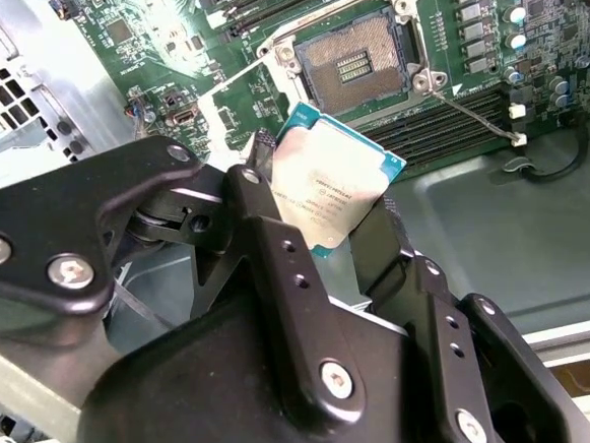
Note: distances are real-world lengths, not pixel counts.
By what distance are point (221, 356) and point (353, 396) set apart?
2.2 centimetres

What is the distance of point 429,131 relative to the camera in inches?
10.49

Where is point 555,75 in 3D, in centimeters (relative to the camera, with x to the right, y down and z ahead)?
(16.1, -9.0, 24.7)

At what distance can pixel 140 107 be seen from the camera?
0.250 meters

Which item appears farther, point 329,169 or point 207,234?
point 329,169

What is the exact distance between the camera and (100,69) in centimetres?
25.8

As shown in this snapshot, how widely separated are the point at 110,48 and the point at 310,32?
4.76 inches

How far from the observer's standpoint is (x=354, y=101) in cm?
25.4

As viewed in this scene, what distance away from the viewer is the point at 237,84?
0.821ft

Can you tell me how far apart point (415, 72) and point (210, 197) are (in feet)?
0.621

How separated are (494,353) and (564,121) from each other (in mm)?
227

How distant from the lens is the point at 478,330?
0.110 meters

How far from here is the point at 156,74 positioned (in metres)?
0.246

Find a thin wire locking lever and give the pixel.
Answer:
[470,114]

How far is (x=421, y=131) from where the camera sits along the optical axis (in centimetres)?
26.6

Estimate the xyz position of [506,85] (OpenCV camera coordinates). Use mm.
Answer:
(129, -83, 245)

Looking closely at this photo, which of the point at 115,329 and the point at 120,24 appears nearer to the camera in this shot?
the point at 120,24

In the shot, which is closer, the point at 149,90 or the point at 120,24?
the point at 120,24

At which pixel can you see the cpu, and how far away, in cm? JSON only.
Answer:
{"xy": [333, 185], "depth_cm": 14.6}
